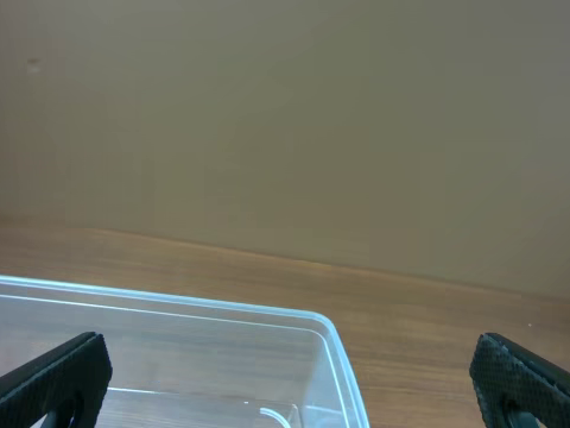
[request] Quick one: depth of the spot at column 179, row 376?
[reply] I'd say 36.4 cm.
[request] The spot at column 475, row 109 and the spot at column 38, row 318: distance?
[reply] It's about 60.7 cm.
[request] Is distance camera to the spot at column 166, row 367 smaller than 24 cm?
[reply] nope
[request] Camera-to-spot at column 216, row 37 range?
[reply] That's 53.7 cm.
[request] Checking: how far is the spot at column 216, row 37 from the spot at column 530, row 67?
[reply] approx 45.8 cm
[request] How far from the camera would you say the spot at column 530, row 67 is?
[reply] The depth is 55.5 cm.
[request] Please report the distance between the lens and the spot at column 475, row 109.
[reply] The spot at column 475, row 109 sits about 57.5 cm away.
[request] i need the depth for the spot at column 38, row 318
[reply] 32.5 cm, roughly.
